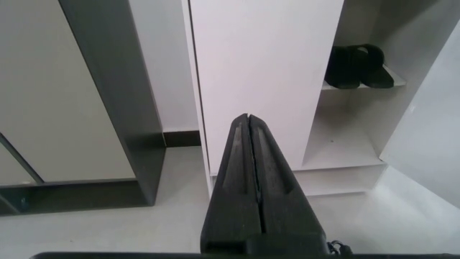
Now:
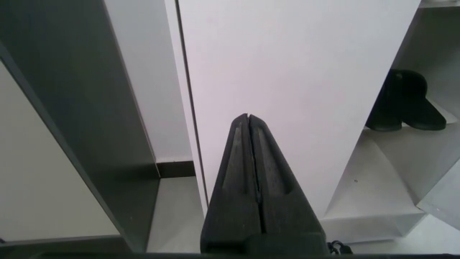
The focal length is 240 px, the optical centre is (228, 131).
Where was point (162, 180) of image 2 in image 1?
[167, 149]
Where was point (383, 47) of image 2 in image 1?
[329, 13]
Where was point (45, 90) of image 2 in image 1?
[91, 46]
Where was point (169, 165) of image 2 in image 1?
[174, 134]
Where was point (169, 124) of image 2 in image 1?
[175, 95]
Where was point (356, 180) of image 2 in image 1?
[332, 141]
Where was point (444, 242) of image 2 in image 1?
[406, 194]
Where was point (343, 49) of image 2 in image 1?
[300, 14]
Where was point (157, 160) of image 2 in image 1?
[163, 130]
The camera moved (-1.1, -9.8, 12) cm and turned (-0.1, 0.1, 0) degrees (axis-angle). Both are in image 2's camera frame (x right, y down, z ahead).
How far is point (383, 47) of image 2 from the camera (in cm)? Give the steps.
In image 1: (329, 13)
Lens distortion: small
Without the rotation = (329, 13) rotated by (0.1, -0.1, 0) degrees = (329, 13)
Disparity in x = 329 − 383 = -54 px
Pixels from centre = 329 − 228 = 101 px
Depth = (focal length × move right − pixels from centre × move ahead) ÷ disparity = (240 × (-1.1) − 101 × 12) ÷ (-54) = (-264 − 1212) ÷ (-54) = -1476 ÷ (-54) = 27.3 cm
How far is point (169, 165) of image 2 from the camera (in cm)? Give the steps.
In image 1: (174, 134)
Lens distortion: small
Without the rotation = (174, 134) rotated by (0.1, -0.1, 0) degrees = (174, 134)
Disparity in y = 134 − 165 = -31 px
Pixels from centre = 134 − 131 = 3 px
Depth = (focal length × move down − pixels from centre × move ahead) ÷ disparity = (240 × (-9.8) − 3 × 12) ÷ (-31) = (-2352 − 36) ÷ (-31) = -2388 ÷ (-31) = 77.0 cm
